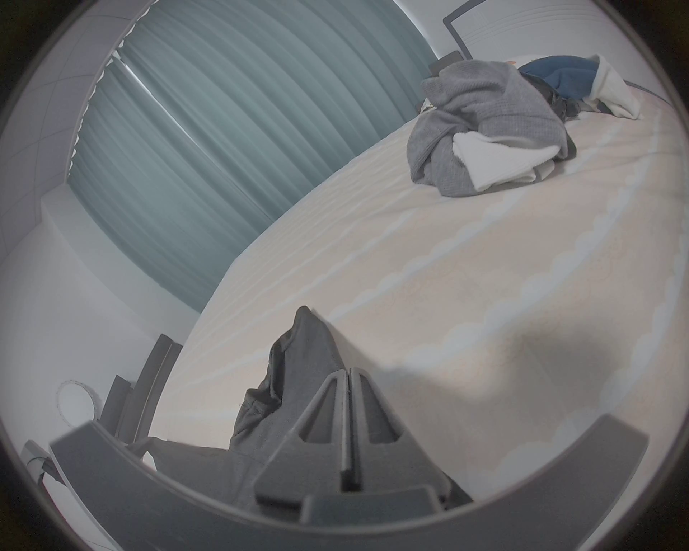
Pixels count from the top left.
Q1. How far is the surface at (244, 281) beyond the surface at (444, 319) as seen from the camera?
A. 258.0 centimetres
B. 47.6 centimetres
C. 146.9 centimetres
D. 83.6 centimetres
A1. B.

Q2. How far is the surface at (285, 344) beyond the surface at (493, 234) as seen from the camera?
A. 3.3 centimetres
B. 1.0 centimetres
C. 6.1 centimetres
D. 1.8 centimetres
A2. C.

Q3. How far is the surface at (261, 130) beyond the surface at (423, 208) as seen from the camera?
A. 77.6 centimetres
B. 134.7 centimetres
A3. A.

